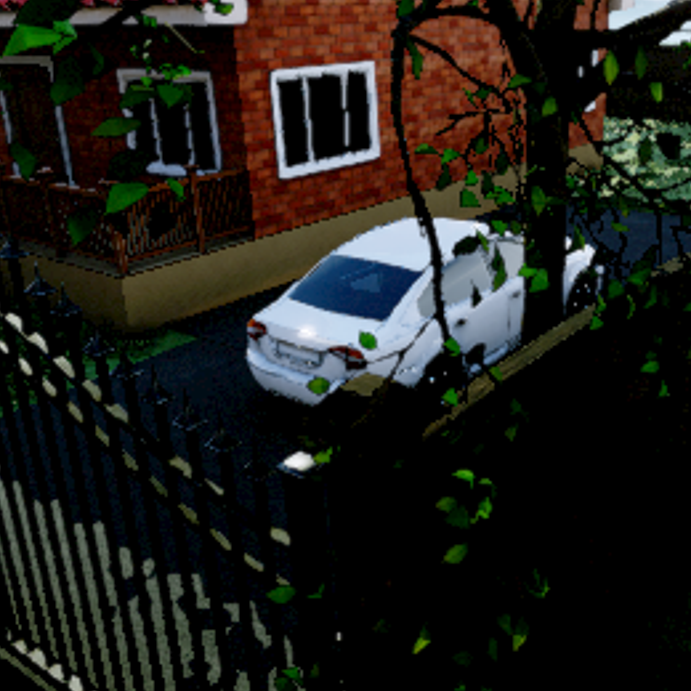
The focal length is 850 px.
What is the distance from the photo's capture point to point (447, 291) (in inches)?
344

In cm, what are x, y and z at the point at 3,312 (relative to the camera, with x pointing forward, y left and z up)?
(421, 154, 17)

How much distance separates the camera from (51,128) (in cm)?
1419

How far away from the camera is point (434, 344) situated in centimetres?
755

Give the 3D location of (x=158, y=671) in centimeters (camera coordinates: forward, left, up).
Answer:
(434, 86, -155)

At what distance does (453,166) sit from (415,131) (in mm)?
1188

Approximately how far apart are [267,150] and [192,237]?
5.09 feet

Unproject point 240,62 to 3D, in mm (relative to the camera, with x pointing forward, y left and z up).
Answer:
(10713, 1242, 3542)

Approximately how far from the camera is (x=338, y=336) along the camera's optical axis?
7.31 m

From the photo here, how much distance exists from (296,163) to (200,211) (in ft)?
5.44

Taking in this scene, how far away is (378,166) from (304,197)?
1592 millimetres

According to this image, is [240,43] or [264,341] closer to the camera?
[264,341]

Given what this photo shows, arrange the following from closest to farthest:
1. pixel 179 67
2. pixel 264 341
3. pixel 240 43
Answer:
pixel 179 67
pixel 264 341
pixel 240 43

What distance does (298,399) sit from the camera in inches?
303

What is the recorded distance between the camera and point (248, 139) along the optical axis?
36.3 feet

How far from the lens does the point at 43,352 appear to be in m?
4.04

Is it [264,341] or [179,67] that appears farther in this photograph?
[264,341]

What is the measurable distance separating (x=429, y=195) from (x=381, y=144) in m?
1.49

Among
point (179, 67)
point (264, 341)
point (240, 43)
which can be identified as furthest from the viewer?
point (240, 43)

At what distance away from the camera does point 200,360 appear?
9.67 meters

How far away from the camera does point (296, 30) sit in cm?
1123

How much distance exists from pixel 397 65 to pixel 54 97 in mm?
1325

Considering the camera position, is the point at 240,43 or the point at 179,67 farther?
the point at 240,43
